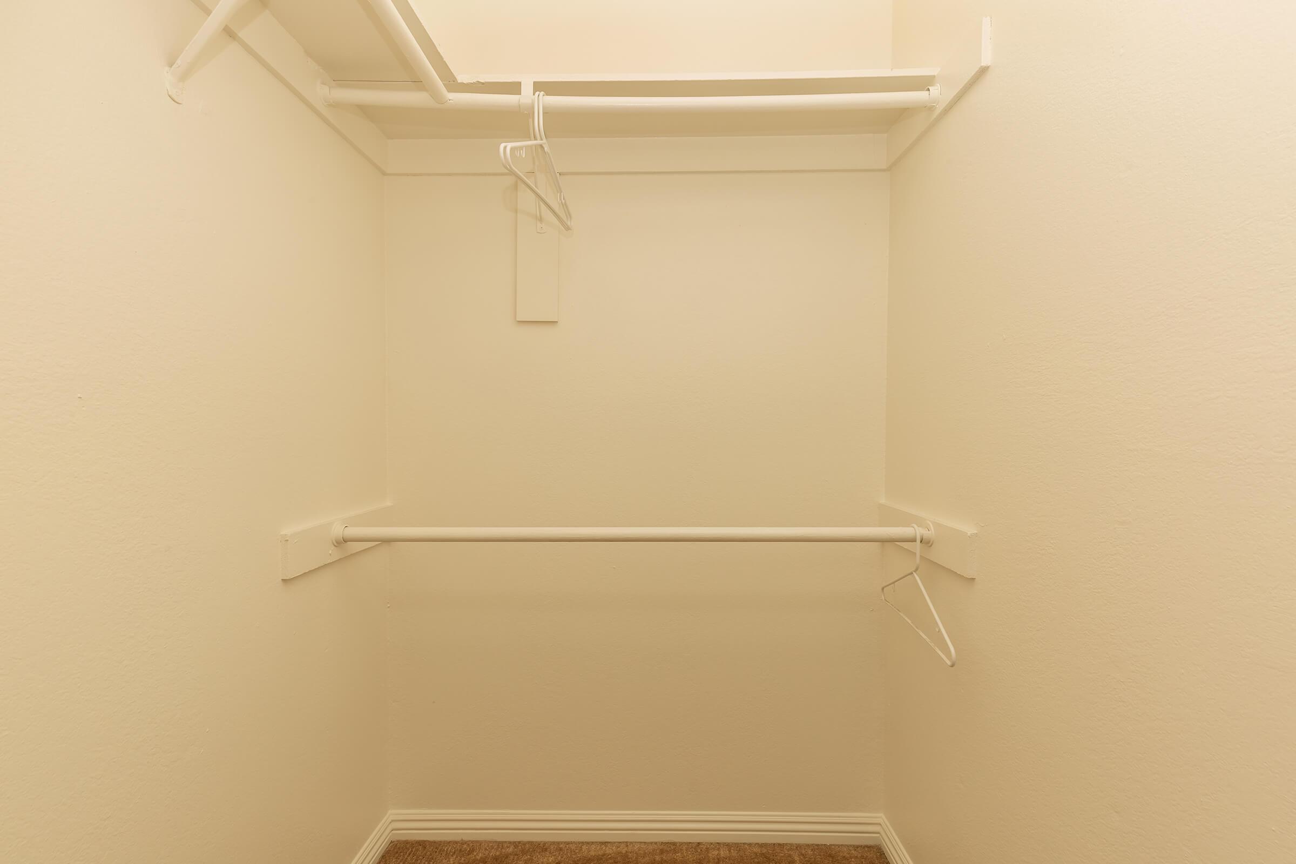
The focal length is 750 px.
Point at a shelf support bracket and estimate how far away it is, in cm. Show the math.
Pixel: (946, 93)
Edge pixels: (886, 166), (992, 30)
Size in the image = sqrt((992 - 886)**2 + (166 - 30)**2) = 172 px
True size ~ 38.7 cm
Depth = focal length * true size / size in the image = 750 * 38.7 / 172 = 168.8 cm
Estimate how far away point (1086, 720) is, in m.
1.28
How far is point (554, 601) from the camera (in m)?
2.17
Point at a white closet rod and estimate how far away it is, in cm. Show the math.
Pixel: (636, 100)
Edge pixels: (321, 95), (937, 100)
Size in the image = sqrt((937 - 321)**2 + (100 - 95)**2) = 616 px
True size ~ 145.7 cm
Depth = focal length * true size / size in the image = 750 * 145.7 / 616 = 177.4 cm
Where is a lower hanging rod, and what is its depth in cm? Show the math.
Pixel: (627, 533)
Edge pixels: (332, 533), (933, 538)
Size in the image = sqrt((933 - 332)**2 + (538 - 533)**2) = 601 px
True size ~ 141.5 cm
Depth = focal length * true size / size in the image = 750 * 141.5 / 601 = 176.6 cm
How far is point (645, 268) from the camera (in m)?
2.15
